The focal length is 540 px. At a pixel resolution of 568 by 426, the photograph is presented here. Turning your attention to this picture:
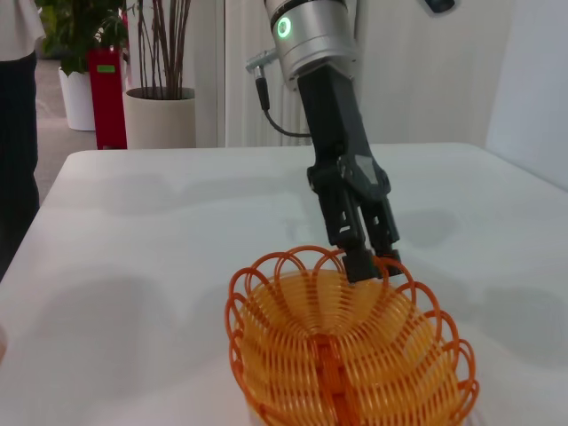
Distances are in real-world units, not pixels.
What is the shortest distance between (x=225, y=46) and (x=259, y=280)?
1463mm

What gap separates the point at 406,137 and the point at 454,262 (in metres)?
0.89

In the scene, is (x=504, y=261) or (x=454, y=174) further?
(x=454, y=174)

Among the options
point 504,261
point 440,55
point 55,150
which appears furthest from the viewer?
point 55,150

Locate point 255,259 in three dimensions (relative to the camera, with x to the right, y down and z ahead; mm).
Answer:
(-29, 39, 457)

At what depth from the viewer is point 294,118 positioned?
177.8 centimetres

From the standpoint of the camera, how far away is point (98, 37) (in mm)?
3522

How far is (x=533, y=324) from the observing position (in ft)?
1.25

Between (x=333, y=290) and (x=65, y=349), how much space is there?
17.6 centimetres

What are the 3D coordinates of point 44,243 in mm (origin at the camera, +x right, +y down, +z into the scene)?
(-214, 26, 474)

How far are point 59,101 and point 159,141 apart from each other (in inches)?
80.82

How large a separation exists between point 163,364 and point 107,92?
3373 mm

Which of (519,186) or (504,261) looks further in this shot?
(519,186)

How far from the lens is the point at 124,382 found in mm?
311

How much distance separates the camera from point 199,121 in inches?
76.68

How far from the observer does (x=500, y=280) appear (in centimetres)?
43.8

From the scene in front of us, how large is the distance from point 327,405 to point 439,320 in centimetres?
7.6

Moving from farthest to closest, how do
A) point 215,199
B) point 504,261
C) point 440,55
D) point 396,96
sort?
point 396,96 > point 440,55 > point 215,199 > point 504,261

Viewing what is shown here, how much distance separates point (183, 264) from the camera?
44.6 cm

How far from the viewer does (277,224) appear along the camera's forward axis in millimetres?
527

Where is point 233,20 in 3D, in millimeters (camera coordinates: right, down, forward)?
(-172, -598, 1674)

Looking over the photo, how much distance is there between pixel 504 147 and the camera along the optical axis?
0.79m

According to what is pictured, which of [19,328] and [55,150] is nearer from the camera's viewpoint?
[19,328]
